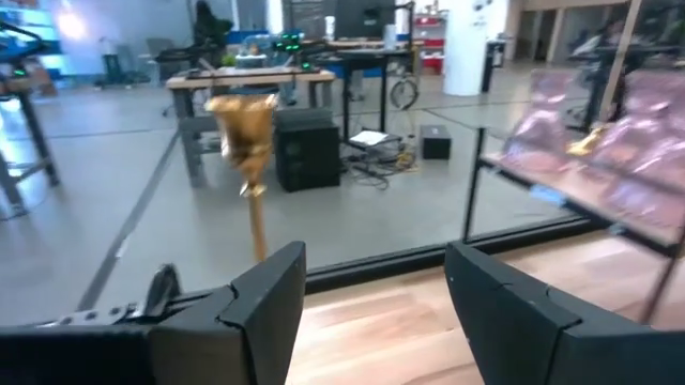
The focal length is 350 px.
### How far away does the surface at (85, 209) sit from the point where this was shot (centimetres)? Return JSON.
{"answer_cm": 239.9}

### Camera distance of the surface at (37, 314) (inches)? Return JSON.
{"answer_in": 59.0}

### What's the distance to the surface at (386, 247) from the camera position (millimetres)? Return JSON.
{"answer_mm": 1979}

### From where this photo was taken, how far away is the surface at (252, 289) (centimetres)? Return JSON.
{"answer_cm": 7.2}

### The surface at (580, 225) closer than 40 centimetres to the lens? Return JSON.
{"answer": false}

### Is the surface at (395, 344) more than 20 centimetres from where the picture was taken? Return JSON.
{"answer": true}

